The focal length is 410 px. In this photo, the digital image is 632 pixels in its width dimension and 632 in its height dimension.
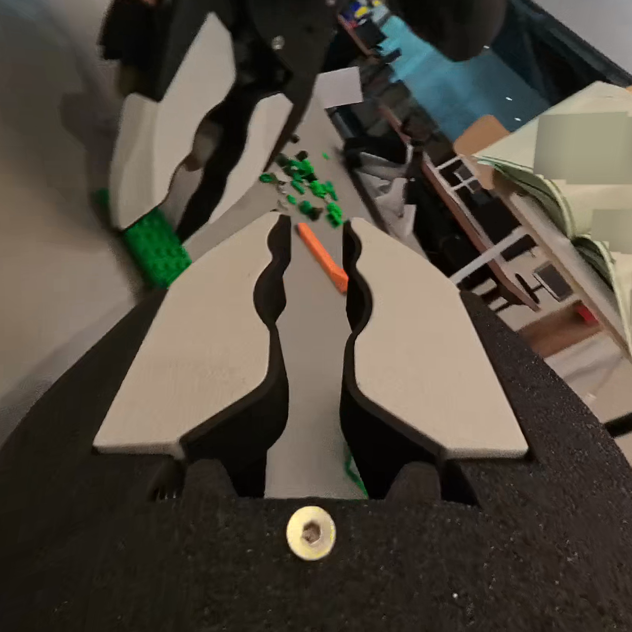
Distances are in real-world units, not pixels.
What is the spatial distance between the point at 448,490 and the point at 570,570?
0.019m

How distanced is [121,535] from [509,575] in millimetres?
45

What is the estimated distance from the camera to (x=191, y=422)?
0.069m

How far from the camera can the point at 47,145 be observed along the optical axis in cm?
17.1

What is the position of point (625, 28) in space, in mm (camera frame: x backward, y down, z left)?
(-3335, -2630, -2819)

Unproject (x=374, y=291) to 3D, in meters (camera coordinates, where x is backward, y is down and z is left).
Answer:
(-0.094, -0.007, -0.013)

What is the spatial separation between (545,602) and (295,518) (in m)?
0.028

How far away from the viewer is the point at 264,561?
5.2cm

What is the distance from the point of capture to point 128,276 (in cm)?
17.2

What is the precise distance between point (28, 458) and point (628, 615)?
3.13 inches

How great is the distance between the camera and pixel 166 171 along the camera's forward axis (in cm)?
15.9

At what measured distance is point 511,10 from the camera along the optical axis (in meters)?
4.018

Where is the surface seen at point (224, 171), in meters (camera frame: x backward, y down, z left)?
(-0.191, -0.072, 0.045)

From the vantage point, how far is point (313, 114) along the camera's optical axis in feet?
2.025

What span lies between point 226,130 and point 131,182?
6.1 centimetres

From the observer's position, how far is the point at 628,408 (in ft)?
10.514

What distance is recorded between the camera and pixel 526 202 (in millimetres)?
450
